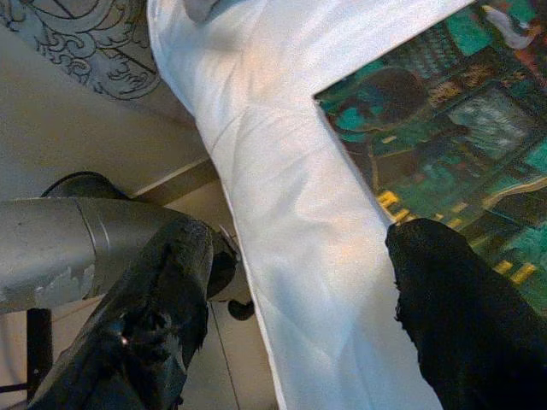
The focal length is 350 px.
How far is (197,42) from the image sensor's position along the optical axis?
0.874 ft

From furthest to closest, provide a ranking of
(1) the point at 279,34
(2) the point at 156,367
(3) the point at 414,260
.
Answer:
(1) the point at 279,34, (3) the point at 414,260, (2) the point at 156,367

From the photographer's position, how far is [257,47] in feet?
0.747

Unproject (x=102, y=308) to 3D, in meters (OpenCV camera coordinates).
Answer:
(-0.032, 0.020, 0.065)

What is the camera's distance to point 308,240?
183 millimetres

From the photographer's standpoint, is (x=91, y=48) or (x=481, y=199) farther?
(x=91, y=48)

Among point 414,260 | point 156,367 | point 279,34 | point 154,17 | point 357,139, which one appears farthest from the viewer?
point 154,17

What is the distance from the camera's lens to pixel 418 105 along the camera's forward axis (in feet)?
0.540

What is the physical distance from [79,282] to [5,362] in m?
0.818

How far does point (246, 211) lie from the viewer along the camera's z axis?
0.222m

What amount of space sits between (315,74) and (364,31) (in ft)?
0.118

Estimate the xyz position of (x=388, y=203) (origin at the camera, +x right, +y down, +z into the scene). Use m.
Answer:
(0.051, 0.000, 0.153)

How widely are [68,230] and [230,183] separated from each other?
0.134 meters

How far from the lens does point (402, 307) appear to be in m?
0.094

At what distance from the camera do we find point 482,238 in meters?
0.132

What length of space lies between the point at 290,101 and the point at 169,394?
17.2cm

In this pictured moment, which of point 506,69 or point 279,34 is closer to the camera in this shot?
point 506,69

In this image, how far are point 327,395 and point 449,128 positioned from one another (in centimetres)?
13.8

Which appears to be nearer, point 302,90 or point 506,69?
point 506,69

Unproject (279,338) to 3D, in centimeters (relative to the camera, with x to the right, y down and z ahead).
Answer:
(0.3, 7.6, 19.5)

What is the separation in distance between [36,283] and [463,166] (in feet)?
0.923

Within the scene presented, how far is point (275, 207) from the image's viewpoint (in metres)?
0.202

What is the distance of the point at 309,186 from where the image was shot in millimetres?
186
